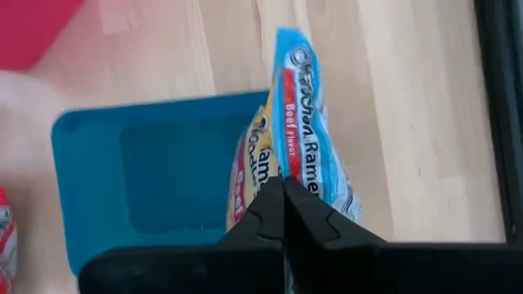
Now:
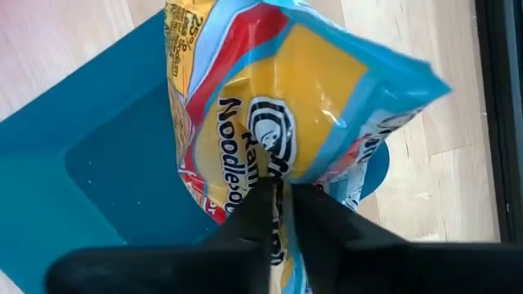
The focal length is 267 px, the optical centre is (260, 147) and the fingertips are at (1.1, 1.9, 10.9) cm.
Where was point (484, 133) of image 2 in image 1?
[490, 163]
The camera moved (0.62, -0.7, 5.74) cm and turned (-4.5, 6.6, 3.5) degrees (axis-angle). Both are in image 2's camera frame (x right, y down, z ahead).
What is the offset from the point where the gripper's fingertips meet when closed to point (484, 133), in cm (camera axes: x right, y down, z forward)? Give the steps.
Match in image 1: (490, 163)
Lens distortion: small
With the camera's turn undone = (490, 163) rotated by (4.5, -6.6, -3.5) degrees = (441, 130)
Disparity in x = 441 - 484 = -43 px
Pixels from centre = 441 - 260 = 181 px
Depth = (focal length * move right - pixels from centre * move ahead) / disparity = (267 * 0.62 - 181 * 5.74) / (-43) = (165.54 - 1038.94) / (-43) = -873.4 / (-43) = 20.3 cm
Right of the camera ≈ 17.2 cm
Down from the camera ≈ -1.1 cm
Offset = (right, down, depth) - fingertips = (17.2, -1.1, 20.3) - (1.1, 1.9, 10.9) = (16.1, -3.0, 9.4) cm
Between the fingers? no
